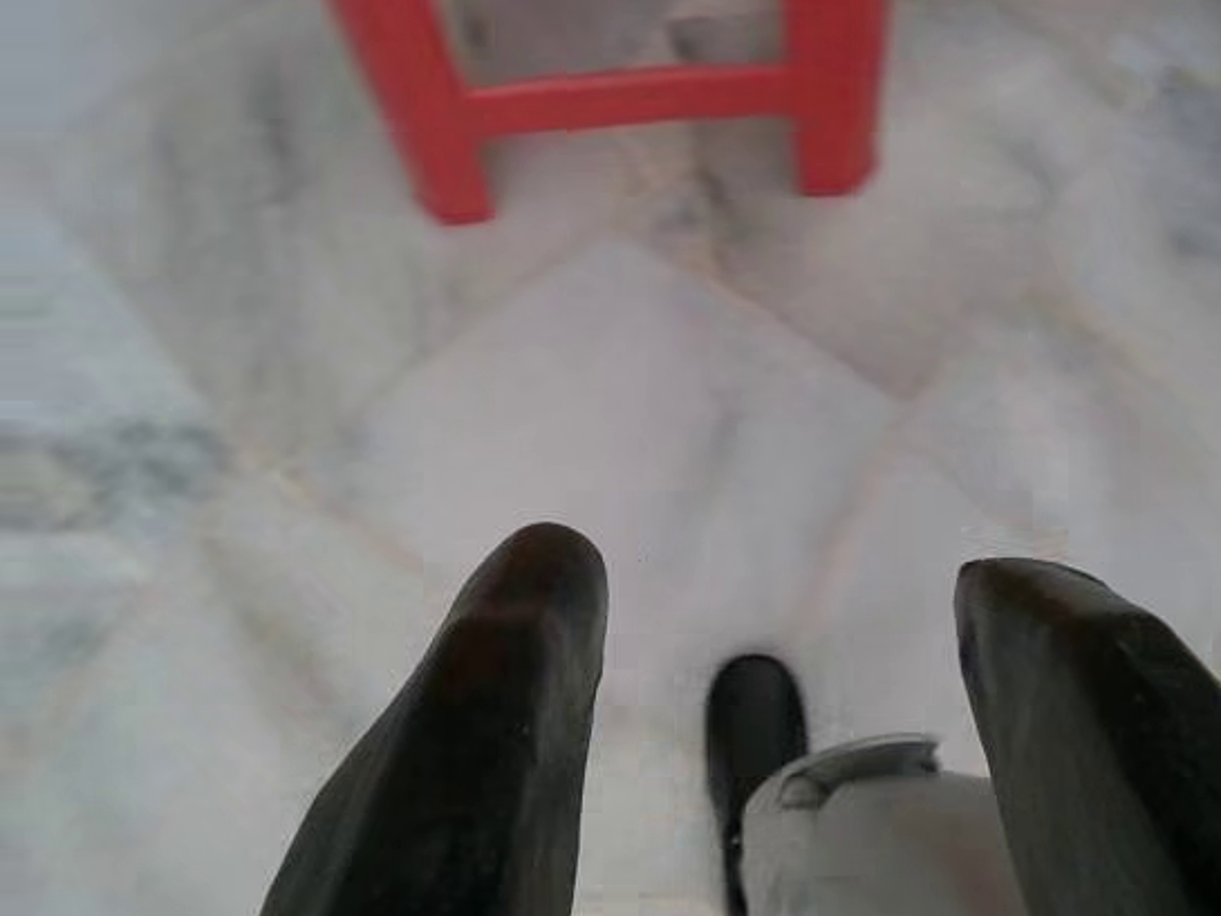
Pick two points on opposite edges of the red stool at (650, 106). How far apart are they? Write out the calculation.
Real size ≈ 30.8 cm
Edge pixels: (381, 106), (877, 106)
Size in pixels = 877 − 381 = 496 px
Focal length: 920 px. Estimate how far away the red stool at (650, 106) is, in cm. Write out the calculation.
Distance = focal length × real size / size in pixels = 920 × 30.8 / 496 = 57.1 cm
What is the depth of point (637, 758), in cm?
63.1
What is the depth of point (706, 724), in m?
0.628
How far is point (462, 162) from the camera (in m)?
0.606
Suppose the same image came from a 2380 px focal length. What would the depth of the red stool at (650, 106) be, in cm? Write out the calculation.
Distance = focal length × real size / size in pixels = 2380 × 30.8 / 496 = 147.8 cm
